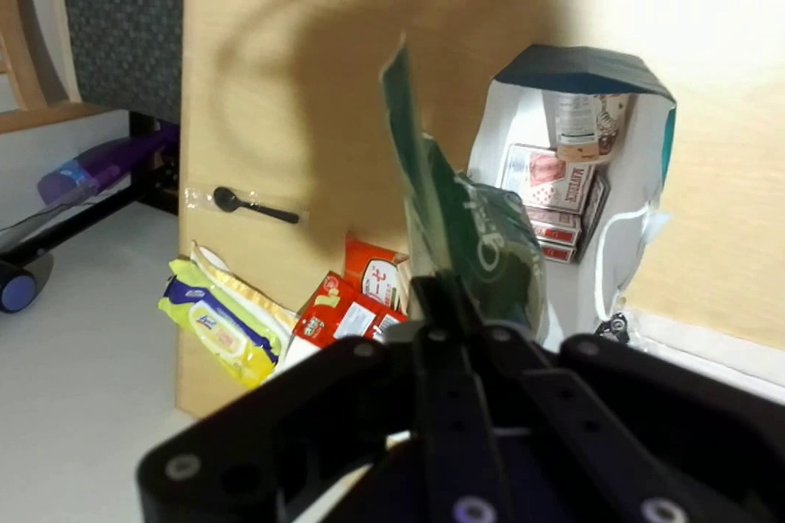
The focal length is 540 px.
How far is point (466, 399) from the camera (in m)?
0.096
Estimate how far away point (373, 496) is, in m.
0.083
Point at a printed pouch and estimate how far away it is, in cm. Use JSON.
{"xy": [587, 123], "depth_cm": 51.8}
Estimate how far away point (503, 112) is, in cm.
37.7
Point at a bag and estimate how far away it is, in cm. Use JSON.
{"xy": [582, 69], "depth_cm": 36.1}
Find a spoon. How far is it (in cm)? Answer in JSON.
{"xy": [254, 206], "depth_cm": 77.0}
